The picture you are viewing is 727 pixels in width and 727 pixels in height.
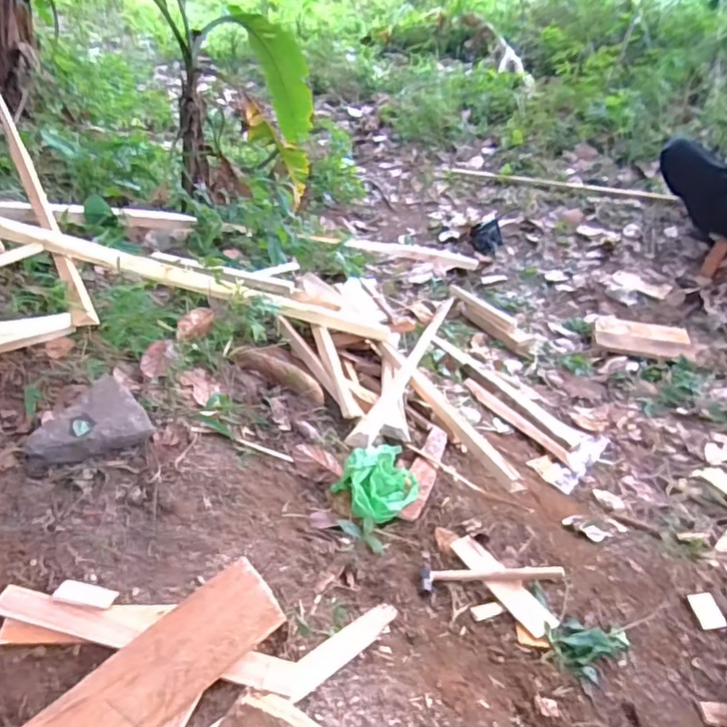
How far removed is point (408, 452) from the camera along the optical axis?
1.198m

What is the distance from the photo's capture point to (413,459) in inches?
46.59

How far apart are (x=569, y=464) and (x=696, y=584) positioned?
14.69 inches

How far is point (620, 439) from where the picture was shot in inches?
59.25

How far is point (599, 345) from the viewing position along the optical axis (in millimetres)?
1825

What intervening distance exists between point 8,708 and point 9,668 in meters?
0.044

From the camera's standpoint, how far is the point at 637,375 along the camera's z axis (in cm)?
169.5

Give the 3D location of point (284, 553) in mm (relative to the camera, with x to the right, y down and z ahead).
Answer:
(-124, 298, 887)

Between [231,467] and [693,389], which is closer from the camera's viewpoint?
[231,467]

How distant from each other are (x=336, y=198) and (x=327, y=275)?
36.29 inches

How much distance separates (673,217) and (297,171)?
164.6 cm

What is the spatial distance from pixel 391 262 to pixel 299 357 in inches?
40.39

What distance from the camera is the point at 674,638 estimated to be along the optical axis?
3.103 feet

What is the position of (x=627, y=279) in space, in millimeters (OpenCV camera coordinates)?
(1023, -327, 2192)

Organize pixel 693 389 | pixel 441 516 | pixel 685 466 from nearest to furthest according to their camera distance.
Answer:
1. pixel 441 516
2. pixel 685 466
3. pixel 693 389

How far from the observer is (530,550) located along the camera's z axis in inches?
40.54

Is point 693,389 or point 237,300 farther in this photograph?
point 693,389

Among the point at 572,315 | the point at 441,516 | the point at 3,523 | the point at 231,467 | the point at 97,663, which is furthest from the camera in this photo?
the point at 572,315

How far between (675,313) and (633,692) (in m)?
1.520

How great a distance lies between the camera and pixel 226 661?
0.665 meters

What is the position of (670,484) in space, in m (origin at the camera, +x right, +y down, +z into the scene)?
(0.731, 0.289, 1.347)

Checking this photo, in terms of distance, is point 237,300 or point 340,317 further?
point 340,317

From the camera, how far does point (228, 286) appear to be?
1.192 metres
